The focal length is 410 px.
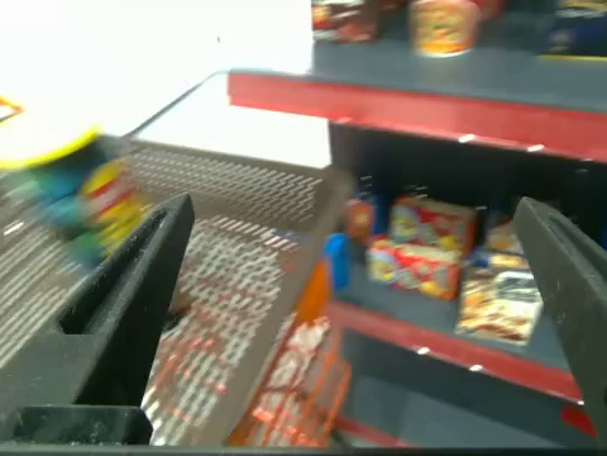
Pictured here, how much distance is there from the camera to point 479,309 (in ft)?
1.892

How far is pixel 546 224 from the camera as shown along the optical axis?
10.5cm

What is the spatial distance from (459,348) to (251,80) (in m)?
0.472

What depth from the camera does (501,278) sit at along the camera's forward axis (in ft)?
1.757

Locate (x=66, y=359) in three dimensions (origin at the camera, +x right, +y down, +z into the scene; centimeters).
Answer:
(-4.1, 2.3, 7.4)

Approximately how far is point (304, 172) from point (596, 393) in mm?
338

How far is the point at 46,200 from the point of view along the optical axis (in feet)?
0.822

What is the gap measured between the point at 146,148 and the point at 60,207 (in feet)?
0.697

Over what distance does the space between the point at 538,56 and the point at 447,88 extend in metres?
0.121

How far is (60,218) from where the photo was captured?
0.258 metres

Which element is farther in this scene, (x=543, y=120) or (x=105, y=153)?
(x=543, y=120)

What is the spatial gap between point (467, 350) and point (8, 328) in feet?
1.837

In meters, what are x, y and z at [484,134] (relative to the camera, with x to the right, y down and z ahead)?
(0.175, -0.089, 0.391)

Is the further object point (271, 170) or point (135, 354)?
point (271, 170)

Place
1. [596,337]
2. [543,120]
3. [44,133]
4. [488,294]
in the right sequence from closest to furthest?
[596,337] → [44,133] → [543,120] → [488,294]

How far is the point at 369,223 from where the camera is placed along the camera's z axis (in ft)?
2.232

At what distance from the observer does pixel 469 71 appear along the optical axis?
0.421 m

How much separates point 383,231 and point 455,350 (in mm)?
214

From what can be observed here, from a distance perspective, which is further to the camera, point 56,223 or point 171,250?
point 56,223

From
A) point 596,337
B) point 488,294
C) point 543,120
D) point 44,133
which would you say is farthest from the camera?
point 488,294

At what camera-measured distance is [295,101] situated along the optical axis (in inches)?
18.03

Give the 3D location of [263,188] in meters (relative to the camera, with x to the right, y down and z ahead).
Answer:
(-0.038, -0.040, 0.421)

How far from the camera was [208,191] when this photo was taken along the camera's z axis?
17.42 inches
